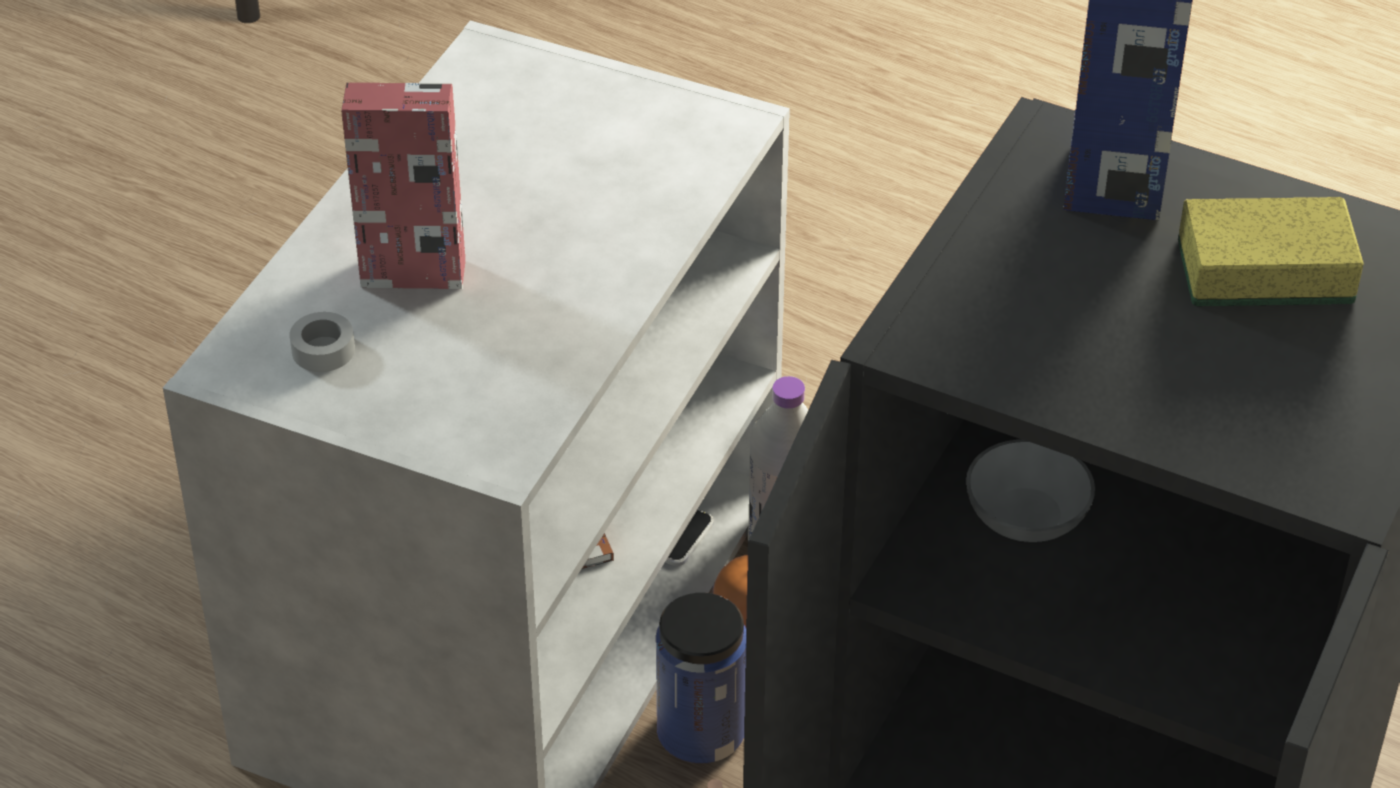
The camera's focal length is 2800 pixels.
Work out how far the jar at x=700, y=677 is from the sponge at x=1269, y=251. Report lengths in metres. Tell me briefly.
About 0.76m apart.
Let me check the distance from the surface at x=417, y=232 to the box at x=404, y=184. Report lengths in metres. Tell me briefly.
Estimated: 0.05m.
Estimate, in the real 3D scene, the distance from the surface at x=988, y=493 to the surface at x=189, y=726. Report lengths in metres. Answer in a sentence.
My estimate is 0.87m.
Which object lies further away from the lens, the box at x=404, y=184 or the sponge at x=1269, y=251? Tell me briefly.
The box.
What's the as-the-crow-flies distance from the surface at x=813, y=264 to the surface at x=732, y=723 in metres? Answer in a sentence.
I get 0.69m.
What's the depth to the jar at x=700, y=677 in metres? Tell me briefly.
Roughly 2.46m from the viewpoint.
Who's farther from the camera here, the surface at x=813, y=264 or the surface at x=988, y=493? Answer in a sentence.
It's the surface at x=813, y=264.
What distance separates the surface at x=854, y=50 from the surface at x=92, y=758 in metres? Tell me briefly.
About 1.29m.
